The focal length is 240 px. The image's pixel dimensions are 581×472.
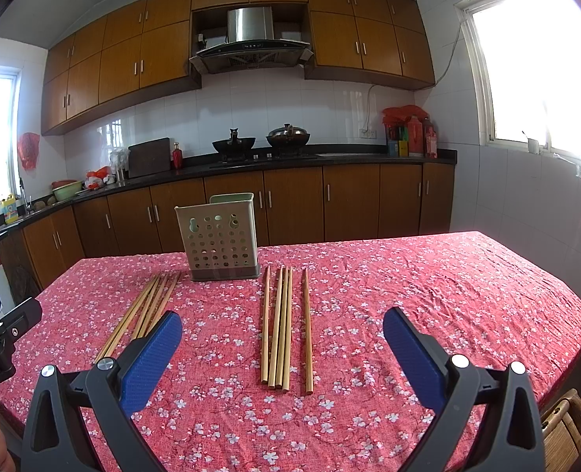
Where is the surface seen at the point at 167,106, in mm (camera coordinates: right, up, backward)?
(-1064, 1150, -1711)

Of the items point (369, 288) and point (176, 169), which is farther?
point (176, 169)

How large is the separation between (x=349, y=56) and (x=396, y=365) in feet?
6.494

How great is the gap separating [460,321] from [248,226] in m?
0.368

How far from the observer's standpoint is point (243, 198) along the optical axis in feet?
1.404

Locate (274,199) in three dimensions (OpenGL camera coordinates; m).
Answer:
(-0.104, 0.233, -1.546)

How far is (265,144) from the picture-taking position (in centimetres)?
195.1

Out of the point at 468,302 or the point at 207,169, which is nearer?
the point at 468,302

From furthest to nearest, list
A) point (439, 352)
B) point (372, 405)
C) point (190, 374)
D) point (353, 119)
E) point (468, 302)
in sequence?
point (353, 119)
point (468, 302)
point (190, 374)
point (372, 405)
point (439, 352)

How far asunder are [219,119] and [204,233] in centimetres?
179.3

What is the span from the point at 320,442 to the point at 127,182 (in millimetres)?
1924

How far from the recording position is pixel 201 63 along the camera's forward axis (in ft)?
4.569

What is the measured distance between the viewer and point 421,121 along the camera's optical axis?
169.5 centimetres

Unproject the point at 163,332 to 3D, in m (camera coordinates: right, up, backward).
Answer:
(-0.056, -0.043, -0.091)

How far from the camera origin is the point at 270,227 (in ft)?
5.278

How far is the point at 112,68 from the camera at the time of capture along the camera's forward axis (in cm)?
117.7

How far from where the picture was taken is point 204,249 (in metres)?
0.409

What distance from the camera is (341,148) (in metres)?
2.043

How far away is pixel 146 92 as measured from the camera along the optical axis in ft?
4.684

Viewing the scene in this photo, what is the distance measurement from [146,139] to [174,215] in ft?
3.086

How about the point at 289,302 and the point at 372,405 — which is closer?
the point at 372,405

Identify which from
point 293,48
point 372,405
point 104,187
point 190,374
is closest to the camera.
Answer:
point 372,405

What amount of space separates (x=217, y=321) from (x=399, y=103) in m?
2.477
